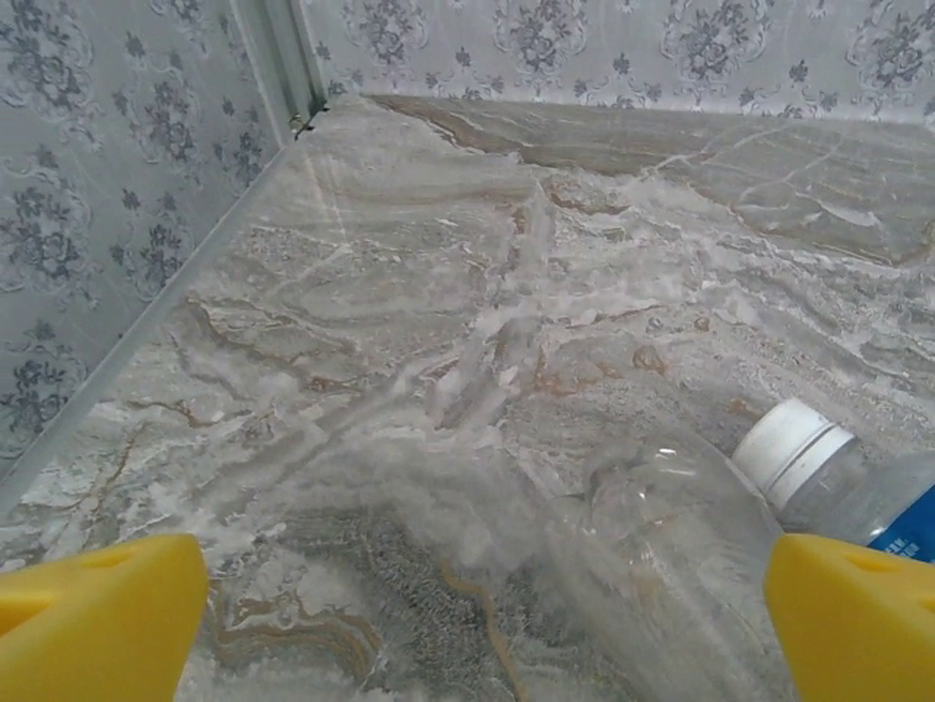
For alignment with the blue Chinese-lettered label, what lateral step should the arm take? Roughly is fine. 10 cm to the right
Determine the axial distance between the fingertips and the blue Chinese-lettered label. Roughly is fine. 4 cm
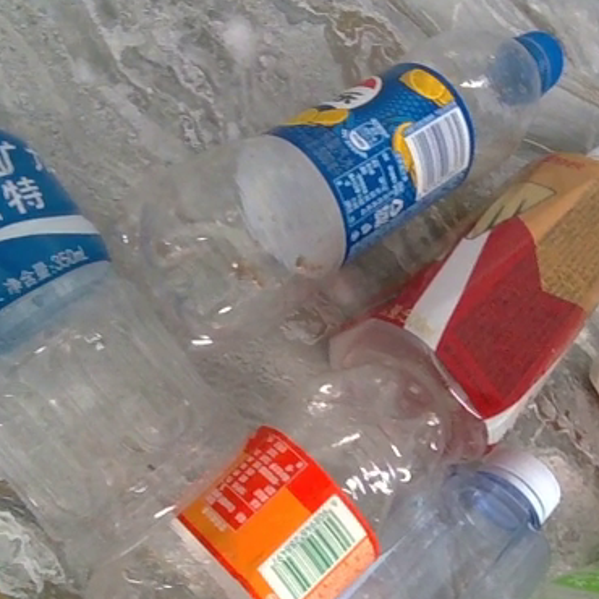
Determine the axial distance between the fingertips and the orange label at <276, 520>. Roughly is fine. 8 cm
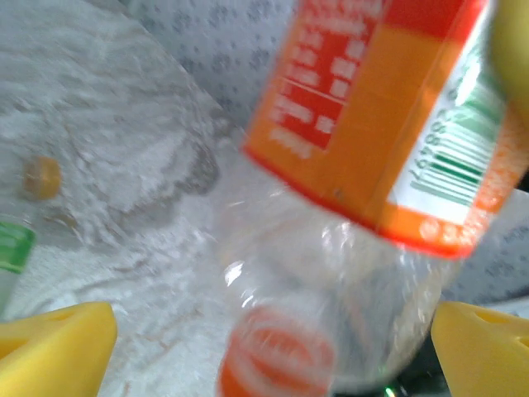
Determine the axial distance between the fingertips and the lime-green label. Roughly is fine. 13 cm
